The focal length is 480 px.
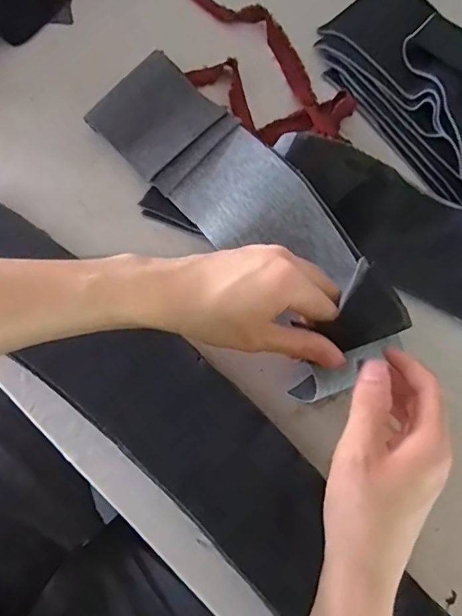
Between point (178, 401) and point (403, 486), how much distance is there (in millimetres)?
168

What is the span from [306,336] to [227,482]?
0.130 meters

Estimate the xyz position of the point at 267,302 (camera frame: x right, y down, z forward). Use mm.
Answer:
(22, -3, 291)

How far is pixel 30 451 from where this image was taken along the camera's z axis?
0.451 metres

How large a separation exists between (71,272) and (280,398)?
192mm

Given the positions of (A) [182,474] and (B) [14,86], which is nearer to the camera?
(A) [182,474]

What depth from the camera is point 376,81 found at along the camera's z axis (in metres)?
0.421

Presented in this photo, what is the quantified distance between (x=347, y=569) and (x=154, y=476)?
0.153 m

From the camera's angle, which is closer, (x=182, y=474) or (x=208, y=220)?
(x=182, y=474)

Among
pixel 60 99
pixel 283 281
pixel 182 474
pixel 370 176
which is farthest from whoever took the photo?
pixel 60 99

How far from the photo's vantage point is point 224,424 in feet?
1.179

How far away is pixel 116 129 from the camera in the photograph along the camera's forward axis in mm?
420

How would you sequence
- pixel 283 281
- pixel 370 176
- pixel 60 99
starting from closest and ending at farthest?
pixel 283 281 < pixel 370 176 < pixel 60 99

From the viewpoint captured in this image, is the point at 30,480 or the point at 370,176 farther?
the point at 30,480

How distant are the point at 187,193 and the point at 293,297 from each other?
16.3 centimetres

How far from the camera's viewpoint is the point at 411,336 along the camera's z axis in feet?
1.257

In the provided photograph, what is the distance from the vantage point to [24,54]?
45.1 cm

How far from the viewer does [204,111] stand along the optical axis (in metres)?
0.416

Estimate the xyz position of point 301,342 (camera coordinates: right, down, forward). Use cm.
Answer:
(4.4, 2.2, 30.2)

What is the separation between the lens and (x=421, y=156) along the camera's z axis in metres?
0.420

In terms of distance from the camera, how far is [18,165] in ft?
1.420

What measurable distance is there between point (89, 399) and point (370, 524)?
21.0cm

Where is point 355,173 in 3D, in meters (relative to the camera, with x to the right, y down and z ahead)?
(0.100, -0.108, 0.391)
